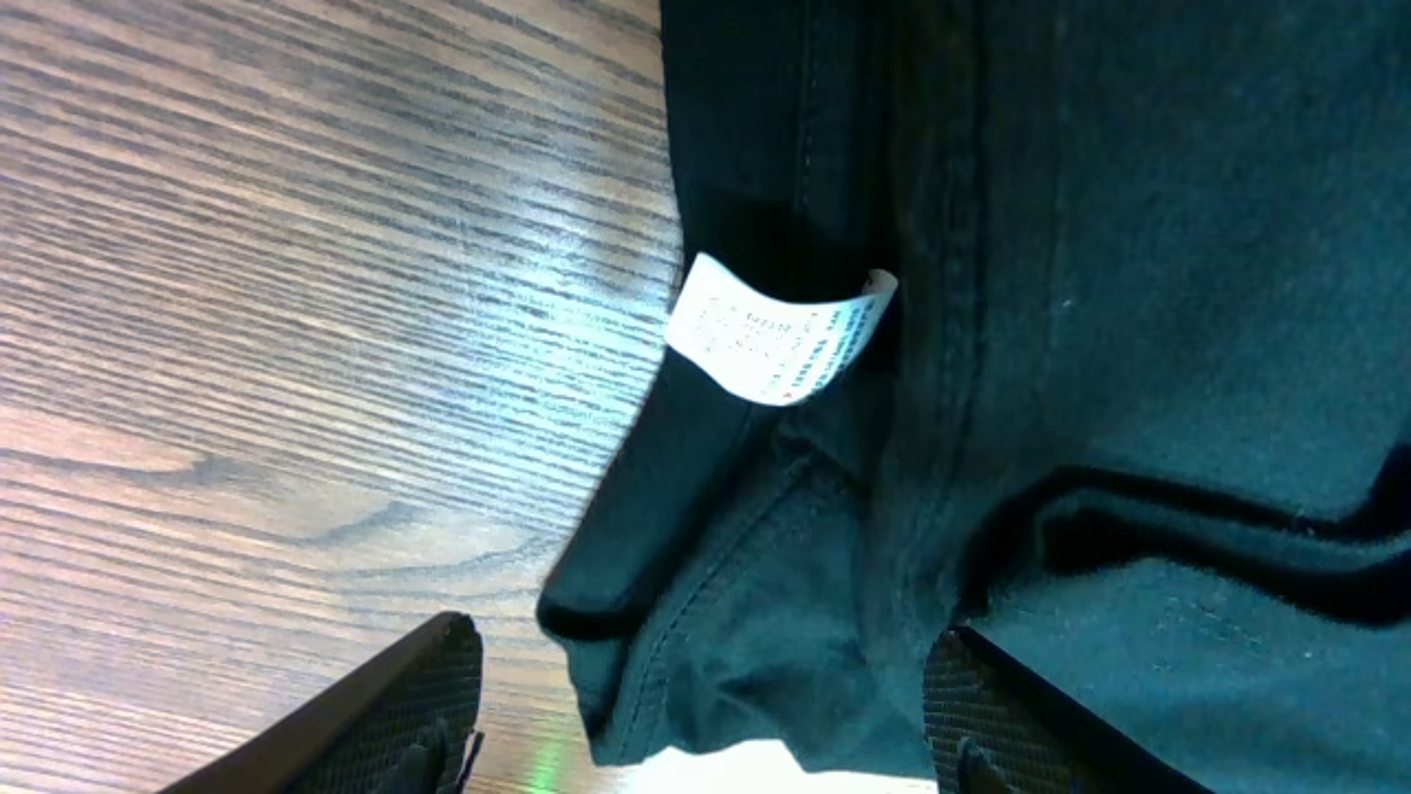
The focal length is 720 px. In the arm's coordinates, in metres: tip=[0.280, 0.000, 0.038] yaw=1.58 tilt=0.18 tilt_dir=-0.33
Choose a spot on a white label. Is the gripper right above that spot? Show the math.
White label: pixel (772, 345)
Spot straight below the gripper: (719, 435)
Gap right in the picture ≈ 0.008 m
Gap up in the picture ≈ 0.026 m
Picture right, in the arm's axes = (cos(yaw), sin(yaw)) = (cos(1.58), sin(1.58)) = (-0.009, 1.000)
Picture up, in the arm's axes = (-sin(yaw), cos(yaw)) = (-1.000, -0.009)
Move = gap right * picture right + gap up * picture up = 0.008 * (-0.009, 1.000) + 0.026 * (-1.000, -0.009) = (-0.026, 0.008) m
New position = tip + move = (0.280, 0.000) + (-0.026, 0.008) = (0.254, 0.008) m
Length of the move = sqrt((-0.026)^2 + 0.008^2) = 0.027 m
Lined up (within 0.02 m)? 0.027 >= 0.02, so no
